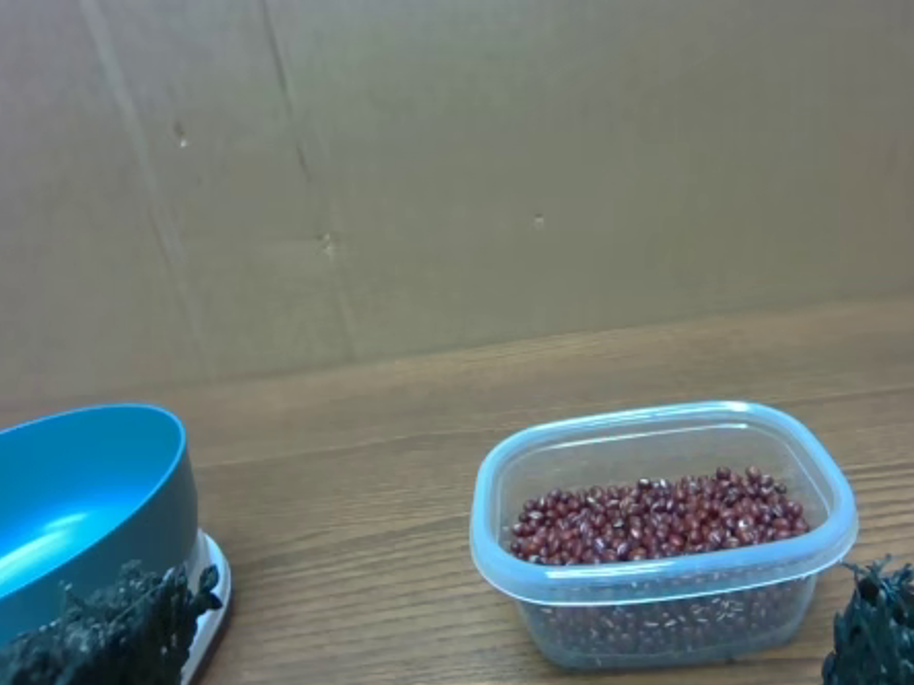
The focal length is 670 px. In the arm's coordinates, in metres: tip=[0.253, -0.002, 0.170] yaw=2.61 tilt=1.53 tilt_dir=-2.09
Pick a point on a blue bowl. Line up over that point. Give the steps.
Blue bowl: at (58, 500)
Spot straight below the gripper: below the picture
Gap right in the picture: about -0.283 m
Gap up in the picture: about 0.228 m
Picture right, in the arm's axes = (cos(yaw), sin(yaw)) = (cos(2.61), sin(2.61)) = (-0.862, 0.507)
Picture up, in the arm's axes = (-sin(yaw), cos(yaw)) = (-0.507, -0.862)
Move = gap right * picture right + gap up * picture up = -0.283 * (-0.862, 0.507) + 0.228 * (-0.507, -0.862) = (0.128, -0.340) m
New position = tip + move = (0.253, -0.002) + (0.128, -0.340) = (0.381, -0.342) m
Length of the move = sqrt(0.128^2 + (-0.340)^2) = 0.363 m
Lined up already (within 0.02 m)? 0.363 >= 0.02, so no
